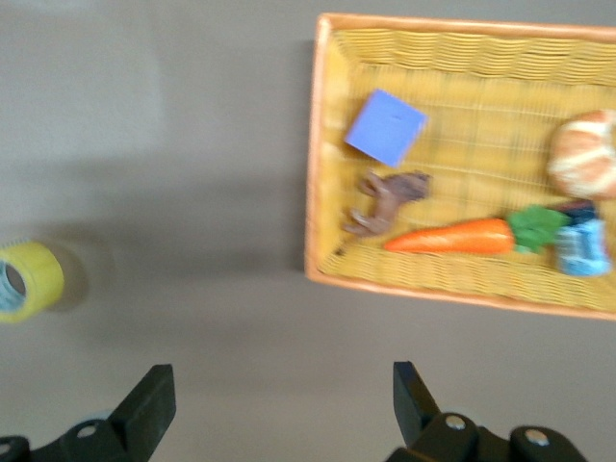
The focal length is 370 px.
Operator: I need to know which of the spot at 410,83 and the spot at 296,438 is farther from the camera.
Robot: spot at 296,438
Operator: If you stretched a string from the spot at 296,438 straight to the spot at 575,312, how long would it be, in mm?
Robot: 407
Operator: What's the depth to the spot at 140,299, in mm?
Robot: 534
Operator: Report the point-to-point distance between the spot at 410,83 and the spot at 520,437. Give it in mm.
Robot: 401
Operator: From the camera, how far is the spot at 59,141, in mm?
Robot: 498
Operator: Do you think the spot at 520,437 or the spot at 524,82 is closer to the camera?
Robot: spot at 520,437
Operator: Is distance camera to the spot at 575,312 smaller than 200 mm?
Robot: no
